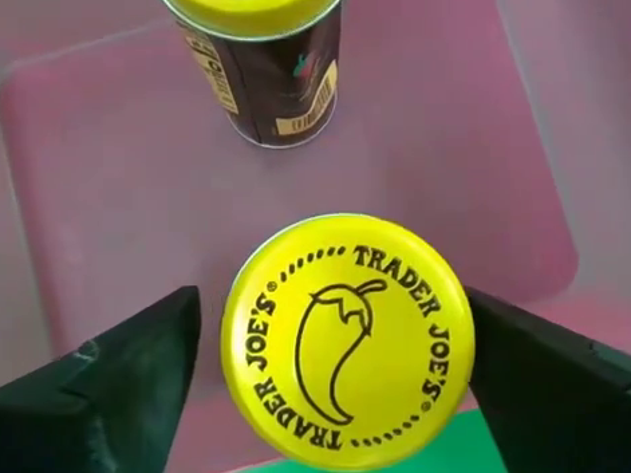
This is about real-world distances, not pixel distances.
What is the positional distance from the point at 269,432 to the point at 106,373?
0.105 ft

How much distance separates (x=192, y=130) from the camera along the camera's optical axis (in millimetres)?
195

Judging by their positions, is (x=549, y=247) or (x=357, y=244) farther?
(x=549, y=247)

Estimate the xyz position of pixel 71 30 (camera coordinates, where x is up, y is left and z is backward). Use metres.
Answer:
(0.092, 0.109, -0.189)

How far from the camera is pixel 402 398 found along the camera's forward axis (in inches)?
3.16

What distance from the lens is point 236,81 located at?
12.7cm

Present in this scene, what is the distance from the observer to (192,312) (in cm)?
9.6

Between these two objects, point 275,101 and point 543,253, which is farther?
point 543,253

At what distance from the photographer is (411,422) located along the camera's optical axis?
8.0 cm

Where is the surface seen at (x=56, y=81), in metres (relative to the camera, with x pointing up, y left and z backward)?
(0.072, 0.120, -0.194)

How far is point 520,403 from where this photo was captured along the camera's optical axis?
0.082 metres

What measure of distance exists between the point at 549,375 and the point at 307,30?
0.091 metres

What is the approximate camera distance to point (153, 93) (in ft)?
0.641

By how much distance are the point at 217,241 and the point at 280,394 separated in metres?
0.121

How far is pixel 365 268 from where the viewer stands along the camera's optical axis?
8.1 centimetres

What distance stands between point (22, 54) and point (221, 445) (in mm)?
196

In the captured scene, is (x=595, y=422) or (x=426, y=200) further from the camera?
(x=426, y=200)

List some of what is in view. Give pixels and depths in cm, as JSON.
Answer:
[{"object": "lid", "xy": [256, 330], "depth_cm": 8.0}, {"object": "yellow-lidded jar", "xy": [346, 341], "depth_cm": 8.1}]
